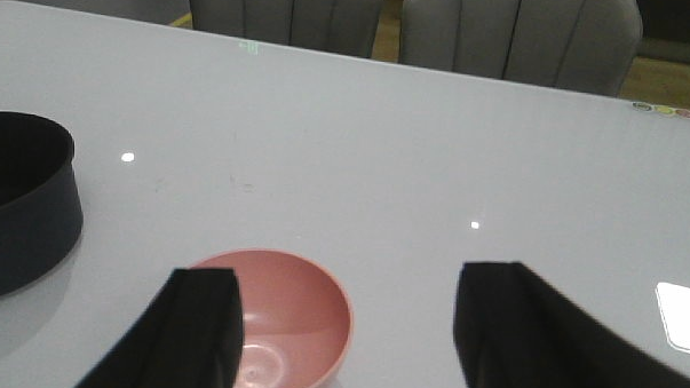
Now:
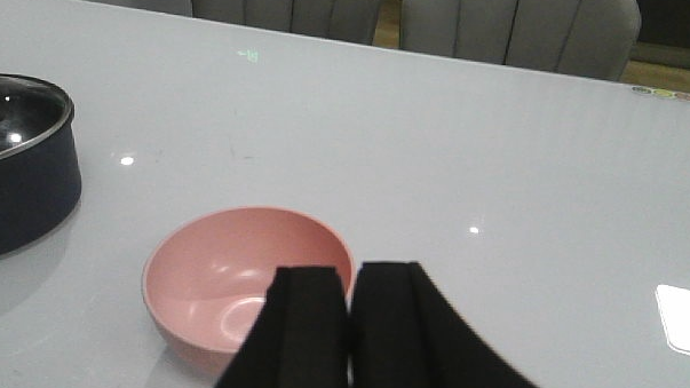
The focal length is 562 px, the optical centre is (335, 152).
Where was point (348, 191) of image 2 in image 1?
[347, 221]
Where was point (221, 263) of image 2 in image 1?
hidden
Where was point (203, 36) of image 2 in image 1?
[202, 49]
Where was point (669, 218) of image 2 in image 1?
[668, 248]
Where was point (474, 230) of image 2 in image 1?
hidden
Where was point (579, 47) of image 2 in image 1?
[580, 54]
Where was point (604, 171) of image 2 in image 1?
[604, 196]
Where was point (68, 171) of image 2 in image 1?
[67, 210]
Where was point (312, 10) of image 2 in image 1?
[312, 14]
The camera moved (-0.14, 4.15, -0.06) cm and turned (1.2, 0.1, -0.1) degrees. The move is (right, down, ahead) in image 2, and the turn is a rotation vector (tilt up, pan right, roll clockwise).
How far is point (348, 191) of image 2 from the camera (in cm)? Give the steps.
In image 1: (347, 221)
Lens distortion: small
With the camera's turn undone = (347, 221) rotated by (-1.2, -0.1, 0.1) degrees = (346, 233)
Parallax in y = 233 - 191 = 42 px
Pixels from centre = 233 - 152 = 81 px
Depth = (focal length × move down - pixels from centre × move ahead) / parallax = (562 × 4.15 - 81 × (-0.06)) / 42 = (2332.3 - (-4.86)) / 42 = 2337.16 / 42 = 55.6 cm
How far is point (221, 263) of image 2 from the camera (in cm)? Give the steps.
In image 1: hidden, so can't triangulate
Depth by eye ≈ 40.7 cm
